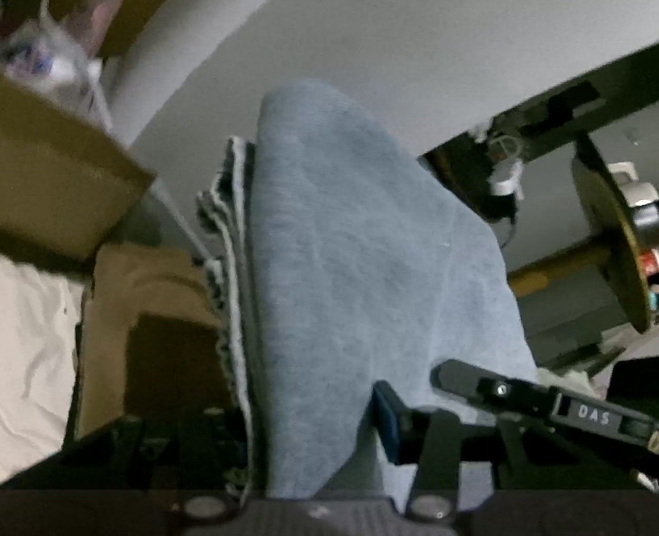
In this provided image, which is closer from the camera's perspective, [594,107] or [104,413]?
[104,413]

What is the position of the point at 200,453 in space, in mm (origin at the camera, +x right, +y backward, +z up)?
(-28, -73, -39)

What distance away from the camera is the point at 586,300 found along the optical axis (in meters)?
2.18

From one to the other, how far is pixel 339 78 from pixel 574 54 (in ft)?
0.78

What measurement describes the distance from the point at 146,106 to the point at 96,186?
91 millimetres

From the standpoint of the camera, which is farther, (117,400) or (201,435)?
(117,400)

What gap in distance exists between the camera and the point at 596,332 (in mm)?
2115

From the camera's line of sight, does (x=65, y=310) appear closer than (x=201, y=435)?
No

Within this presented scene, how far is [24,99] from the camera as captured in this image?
0.22 meters

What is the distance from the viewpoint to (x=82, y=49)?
0.26 meters

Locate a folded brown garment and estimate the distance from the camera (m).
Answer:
(151, 310), 0.324 m

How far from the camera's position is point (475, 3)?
0.783 feet

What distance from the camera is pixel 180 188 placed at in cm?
36.7

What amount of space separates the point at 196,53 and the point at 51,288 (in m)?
0.29

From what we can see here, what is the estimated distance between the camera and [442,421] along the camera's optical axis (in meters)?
0.09

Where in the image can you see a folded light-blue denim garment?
(353,269)

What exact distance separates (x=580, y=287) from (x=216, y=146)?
8.404ft

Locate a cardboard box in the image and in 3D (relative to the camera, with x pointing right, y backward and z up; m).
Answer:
(11,170), at (-0.279, -0.250, 0.095)

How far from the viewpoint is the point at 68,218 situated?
32.1 centimetres

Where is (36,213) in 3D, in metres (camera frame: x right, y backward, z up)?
(-0.289, -0.303, 0.062)
